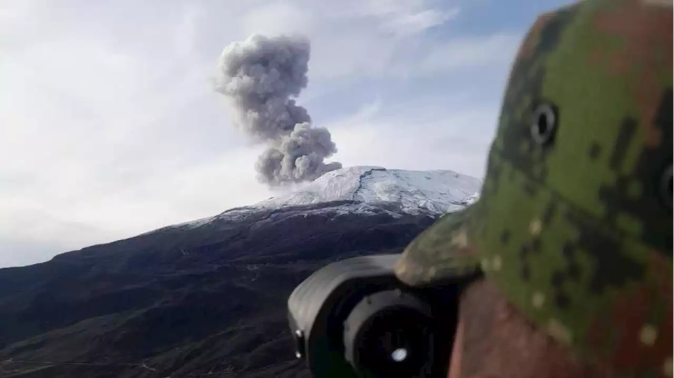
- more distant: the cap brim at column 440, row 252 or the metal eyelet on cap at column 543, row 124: cap brim
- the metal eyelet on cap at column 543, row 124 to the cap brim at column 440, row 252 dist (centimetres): 7.3
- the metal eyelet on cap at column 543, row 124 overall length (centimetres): 1.3
